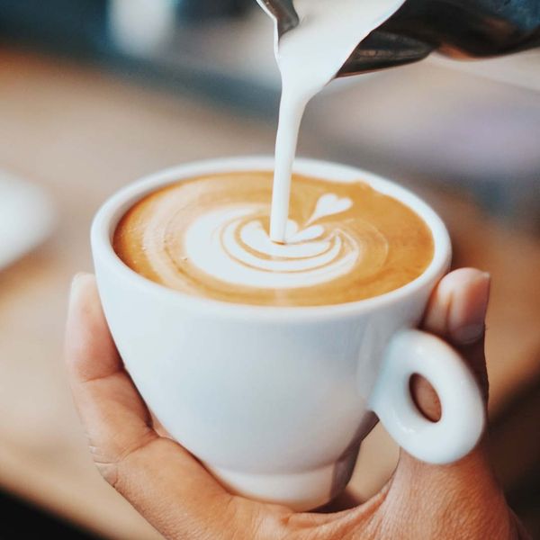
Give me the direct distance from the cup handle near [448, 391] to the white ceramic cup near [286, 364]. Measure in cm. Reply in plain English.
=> The distance from the cup handle near [448, 391] to the white ceramic cup near [286, 364] is 4.0 cm.
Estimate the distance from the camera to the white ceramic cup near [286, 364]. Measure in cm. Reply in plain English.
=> Relative to the camera, the white ceramic cup near [286, 364] sits at a depth of 27.4 cm.
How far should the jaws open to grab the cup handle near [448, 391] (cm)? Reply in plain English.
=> The span of the cup handle near [448, 391] from edge to edge is 2.6 cm.
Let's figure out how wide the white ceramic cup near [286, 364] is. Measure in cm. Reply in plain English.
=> The width across the white ceramic cup near [286, 364] works out to 8.8 cm.
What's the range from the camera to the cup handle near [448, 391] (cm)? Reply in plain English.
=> In this image, the depth of the cup handle near [448, 391] is roughly 26.9 cm.
